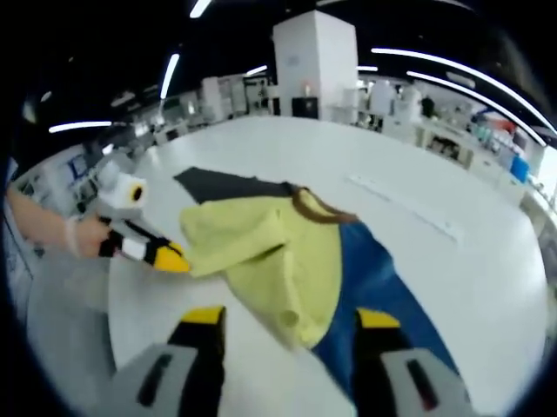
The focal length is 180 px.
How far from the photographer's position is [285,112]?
2806 mm

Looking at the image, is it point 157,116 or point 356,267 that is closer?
point 356,267

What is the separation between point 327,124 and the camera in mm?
975

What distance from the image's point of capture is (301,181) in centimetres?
41.8

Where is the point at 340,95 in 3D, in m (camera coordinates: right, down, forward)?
(0.872, -2.083, 2.285)

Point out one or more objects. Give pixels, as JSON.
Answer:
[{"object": "template", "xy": [446, 228]}]

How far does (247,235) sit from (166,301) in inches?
6.20

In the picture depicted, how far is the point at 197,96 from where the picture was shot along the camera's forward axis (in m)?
4.168

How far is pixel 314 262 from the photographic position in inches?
9.43

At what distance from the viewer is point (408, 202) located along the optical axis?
0.330 m

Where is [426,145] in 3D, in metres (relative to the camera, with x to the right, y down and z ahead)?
(2.321, -1.327, 2.162)

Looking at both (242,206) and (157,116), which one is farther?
(157,116)

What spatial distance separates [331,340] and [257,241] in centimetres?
16.2

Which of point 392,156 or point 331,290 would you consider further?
point 392,156

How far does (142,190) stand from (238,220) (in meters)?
0.174

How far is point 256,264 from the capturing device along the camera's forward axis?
0.235 m

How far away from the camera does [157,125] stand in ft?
12.825

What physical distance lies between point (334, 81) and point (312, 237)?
116.43 inches
